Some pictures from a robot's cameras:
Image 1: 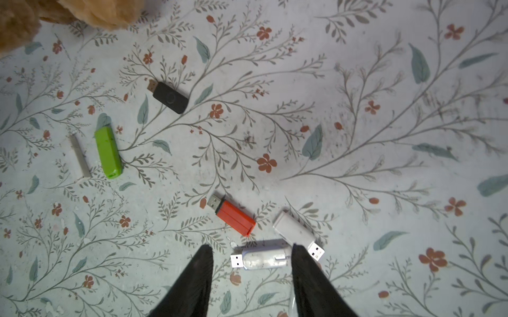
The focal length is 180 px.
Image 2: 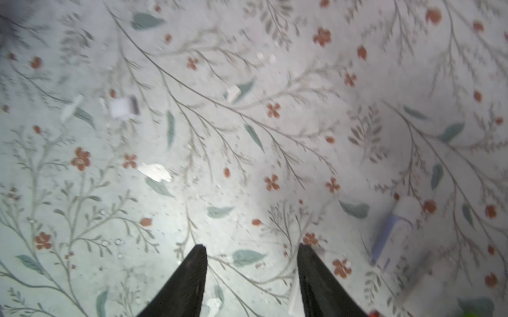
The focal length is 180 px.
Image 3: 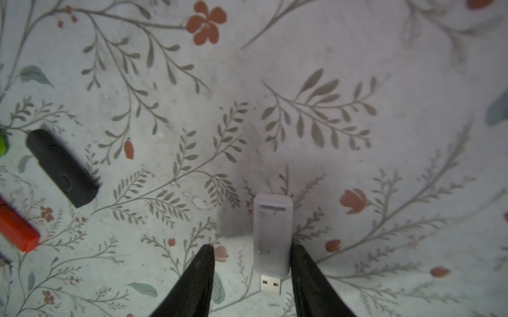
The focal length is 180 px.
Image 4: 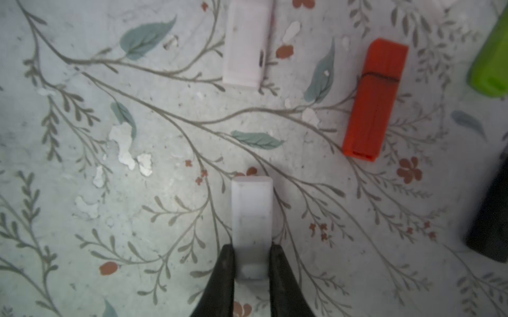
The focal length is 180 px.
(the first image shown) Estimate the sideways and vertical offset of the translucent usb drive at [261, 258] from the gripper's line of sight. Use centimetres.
right 0.8 cm / down 7.0 cm
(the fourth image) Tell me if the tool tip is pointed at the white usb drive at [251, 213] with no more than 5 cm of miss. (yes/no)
yes
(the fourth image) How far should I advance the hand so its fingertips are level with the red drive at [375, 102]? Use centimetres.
roughly 2.6 cm
